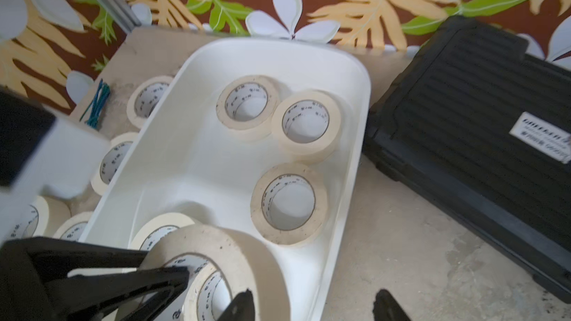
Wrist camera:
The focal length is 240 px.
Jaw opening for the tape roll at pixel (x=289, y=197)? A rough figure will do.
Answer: 0.11 m
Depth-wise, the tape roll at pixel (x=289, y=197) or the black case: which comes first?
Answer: The black case
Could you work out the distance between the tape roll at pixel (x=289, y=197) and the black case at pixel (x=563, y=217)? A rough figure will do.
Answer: 0.34 m
